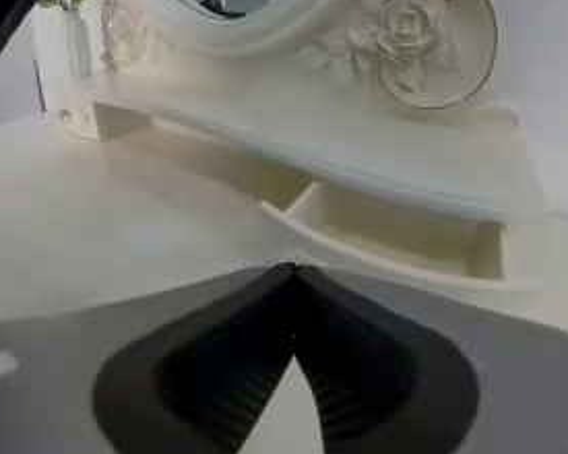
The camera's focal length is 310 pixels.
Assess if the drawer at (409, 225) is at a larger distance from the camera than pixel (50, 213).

no

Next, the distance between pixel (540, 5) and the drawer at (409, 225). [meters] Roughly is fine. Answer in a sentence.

Measured in 3D, the distance from pixel (540, 5) to the drawer at (409, 225) is 0.23 m.

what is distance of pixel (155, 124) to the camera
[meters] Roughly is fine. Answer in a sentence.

From where the picture was taken, pixel (155, 124) is about 0.51 m away.

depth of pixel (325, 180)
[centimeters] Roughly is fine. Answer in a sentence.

In this image, the depth of pixel (325, 180) is roughly 24 cm.

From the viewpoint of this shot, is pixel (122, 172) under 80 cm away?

yes

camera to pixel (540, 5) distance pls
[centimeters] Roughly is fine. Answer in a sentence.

The distance from the camera to pixel (540, 5) is 17 cm.

